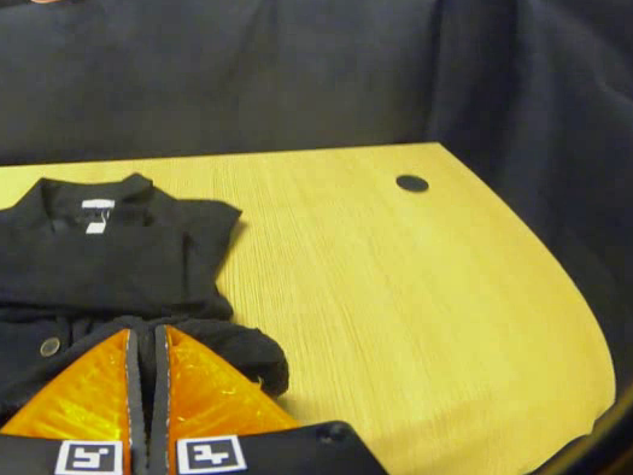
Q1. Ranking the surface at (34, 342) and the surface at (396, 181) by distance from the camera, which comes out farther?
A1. the surface at (396, 181)

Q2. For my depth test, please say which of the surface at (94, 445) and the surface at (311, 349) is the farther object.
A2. the surface at (311, 349)

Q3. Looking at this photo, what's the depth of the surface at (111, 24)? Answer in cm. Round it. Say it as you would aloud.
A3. fifty-one centimetres

